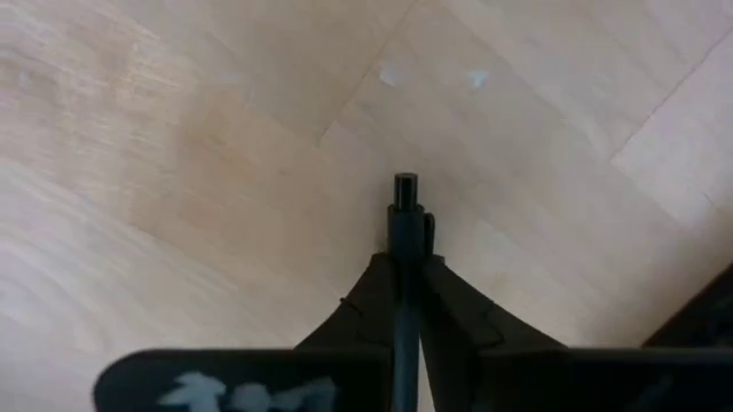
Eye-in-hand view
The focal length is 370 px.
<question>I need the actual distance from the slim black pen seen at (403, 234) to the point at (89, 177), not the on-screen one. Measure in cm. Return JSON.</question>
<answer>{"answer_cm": 8}</answer>
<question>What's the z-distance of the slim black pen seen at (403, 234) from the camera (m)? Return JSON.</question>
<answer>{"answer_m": 0.09}</answer>
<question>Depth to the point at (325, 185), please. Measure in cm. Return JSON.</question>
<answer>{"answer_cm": 10}</answer>
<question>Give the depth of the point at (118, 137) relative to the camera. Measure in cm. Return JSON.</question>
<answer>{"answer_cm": 9}</answer>
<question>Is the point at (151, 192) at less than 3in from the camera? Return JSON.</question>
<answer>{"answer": false}</answer>
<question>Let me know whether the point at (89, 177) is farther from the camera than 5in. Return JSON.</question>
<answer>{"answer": false}</answer>
